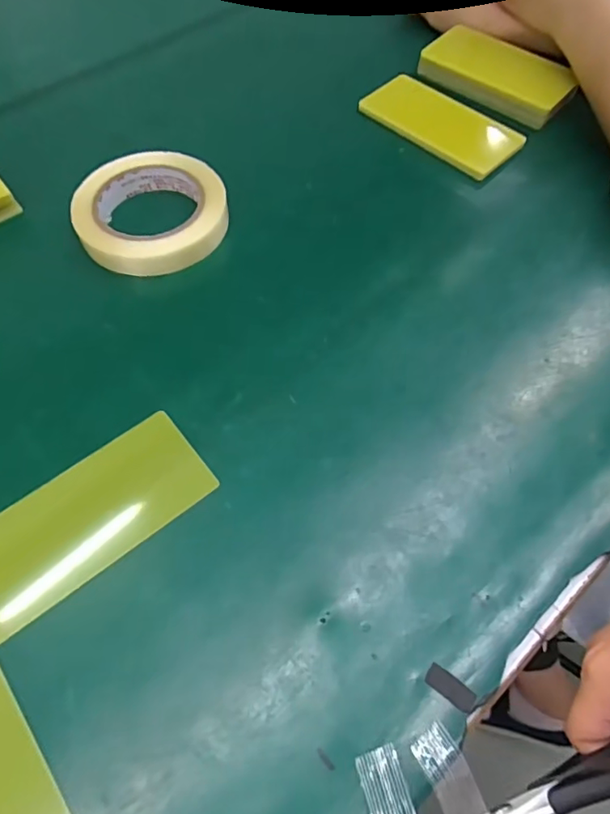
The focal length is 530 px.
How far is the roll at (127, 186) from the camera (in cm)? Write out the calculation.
Endpoints: (70, 214), (229, 214)
Actual span ≈ 12.5 cm
Apparent span = 229 - 70 = 159 px
Distance from the camera = focal length × actual span / apparent span = 530 × 12.5 / 159 = 41.7 cm
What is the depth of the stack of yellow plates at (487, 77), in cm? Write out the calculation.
Endpoints: (429, 43), (563, 105)
Actual span ≈ 13.6 cm
Apparent span = √((563 - 429)² + (105 - 43)²) = 148 px
Distance from the camera = focal length × actual span / apparent span = 530 × 13.6 / 148 = 48.7 cm
